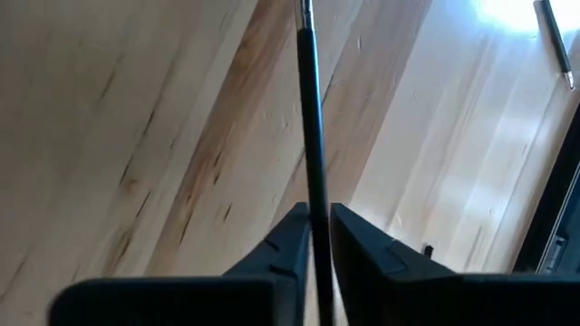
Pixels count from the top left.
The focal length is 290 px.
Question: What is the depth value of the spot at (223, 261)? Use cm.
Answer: 12.1 centimetres

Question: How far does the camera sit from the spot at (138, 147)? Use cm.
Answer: 9.3 centimetres

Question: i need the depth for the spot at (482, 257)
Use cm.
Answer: 28.6 centimetres

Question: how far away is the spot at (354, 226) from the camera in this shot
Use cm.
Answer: 8.4 centimetres

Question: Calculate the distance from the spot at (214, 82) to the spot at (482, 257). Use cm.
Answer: 30.5 centimetres

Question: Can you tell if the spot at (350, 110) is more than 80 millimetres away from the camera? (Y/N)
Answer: Y

